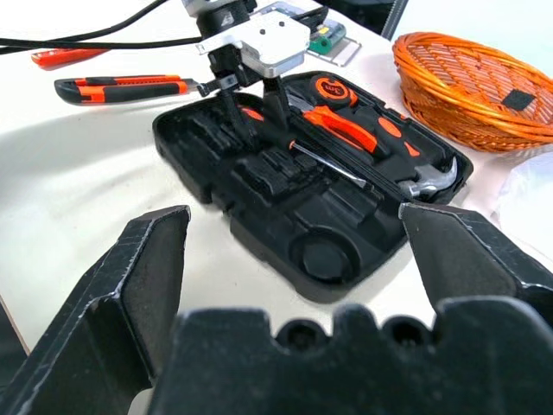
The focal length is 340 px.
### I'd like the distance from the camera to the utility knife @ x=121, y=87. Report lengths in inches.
roughly 14 in

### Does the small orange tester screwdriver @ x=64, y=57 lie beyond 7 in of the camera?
yes

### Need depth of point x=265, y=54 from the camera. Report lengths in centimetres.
roughly 26 cm

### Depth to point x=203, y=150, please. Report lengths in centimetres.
roughly 32 cm

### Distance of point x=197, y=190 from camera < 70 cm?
yes

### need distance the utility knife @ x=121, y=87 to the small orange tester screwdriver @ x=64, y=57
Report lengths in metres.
roughly 0.10 m

